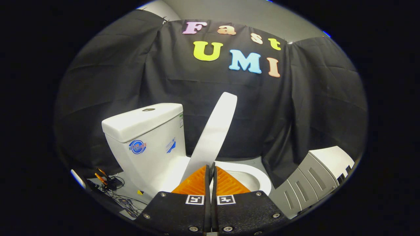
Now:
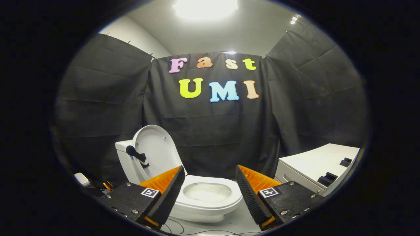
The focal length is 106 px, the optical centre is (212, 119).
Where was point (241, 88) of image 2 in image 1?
[264, 63]
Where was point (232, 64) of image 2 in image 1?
[257, 39]
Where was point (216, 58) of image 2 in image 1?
[240, 29]
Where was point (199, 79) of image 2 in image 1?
[219, 44]
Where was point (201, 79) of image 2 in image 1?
[221, 44]
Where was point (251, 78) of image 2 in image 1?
[275, 57]
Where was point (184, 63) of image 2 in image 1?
[203, 26]
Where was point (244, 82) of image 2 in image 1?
[268, 58]
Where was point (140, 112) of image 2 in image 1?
[140, 72]
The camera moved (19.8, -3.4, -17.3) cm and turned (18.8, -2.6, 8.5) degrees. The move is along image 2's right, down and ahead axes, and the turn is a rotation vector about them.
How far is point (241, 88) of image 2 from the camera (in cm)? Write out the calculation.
Same point in image 1: (264, 63)
Lens distortion: too large to triangulate
Estimated depth ≈ 141.1 cm
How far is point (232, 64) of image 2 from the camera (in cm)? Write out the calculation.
Same point in image 1: (257, 39)
Lens distortion: too large to triangulate
Estimated depth ≈ 146.6 cm
